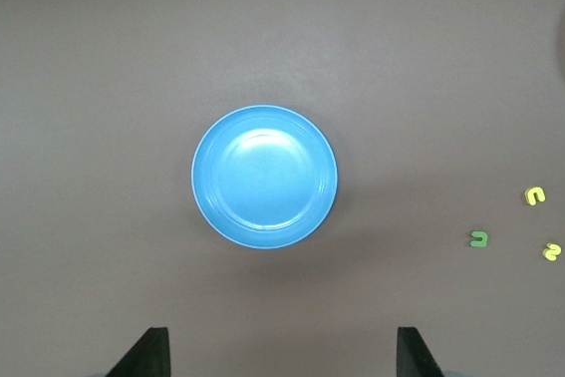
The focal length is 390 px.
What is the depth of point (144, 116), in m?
0.532
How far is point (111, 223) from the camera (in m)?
0.554
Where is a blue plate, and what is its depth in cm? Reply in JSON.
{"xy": [264, 168], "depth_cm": 54.4}
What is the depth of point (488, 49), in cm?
52.9
